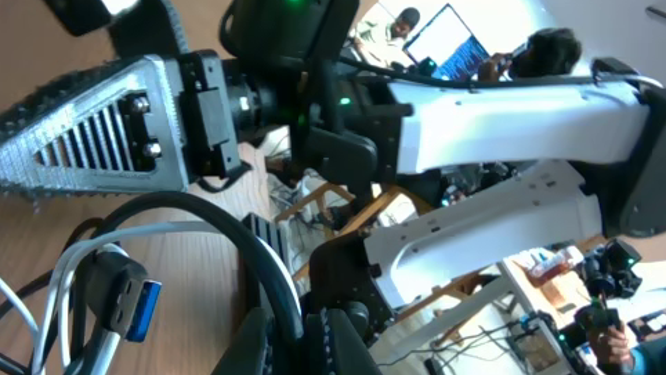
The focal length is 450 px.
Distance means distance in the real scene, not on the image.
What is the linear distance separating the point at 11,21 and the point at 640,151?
0.699 metres

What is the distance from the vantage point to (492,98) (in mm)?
308

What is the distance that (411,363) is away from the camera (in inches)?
107.52

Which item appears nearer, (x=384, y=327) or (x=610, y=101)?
(x=610, y=101)

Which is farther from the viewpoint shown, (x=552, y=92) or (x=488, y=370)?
(x=488, y=370)

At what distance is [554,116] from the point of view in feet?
1.024

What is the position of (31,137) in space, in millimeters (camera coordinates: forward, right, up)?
(161, -115, 19)

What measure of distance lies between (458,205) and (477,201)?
0.017 meters

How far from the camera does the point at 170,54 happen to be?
22.5cm

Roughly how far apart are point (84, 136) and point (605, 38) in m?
5.178

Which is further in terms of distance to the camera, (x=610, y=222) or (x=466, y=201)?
(x=466, y=201)

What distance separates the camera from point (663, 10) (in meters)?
4.293

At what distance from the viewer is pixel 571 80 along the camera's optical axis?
1.089 feet

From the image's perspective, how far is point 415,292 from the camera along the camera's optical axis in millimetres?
404

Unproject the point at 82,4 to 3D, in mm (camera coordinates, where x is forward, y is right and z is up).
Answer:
(203, -120, 87)

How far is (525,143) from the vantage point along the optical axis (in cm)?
32.2

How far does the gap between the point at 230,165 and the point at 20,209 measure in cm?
28.3

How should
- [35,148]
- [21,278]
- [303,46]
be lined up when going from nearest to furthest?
1. [35,148]
2. [303,46]
3. [21,278]

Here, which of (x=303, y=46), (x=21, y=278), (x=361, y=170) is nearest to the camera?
(x=303, y=46)

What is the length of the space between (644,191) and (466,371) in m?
3.043

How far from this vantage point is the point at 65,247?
39.0 centimetres

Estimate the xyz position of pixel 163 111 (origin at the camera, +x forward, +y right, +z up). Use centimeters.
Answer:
(19.6, -7.6, 3.4)

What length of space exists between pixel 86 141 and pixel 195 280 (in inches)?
13.46
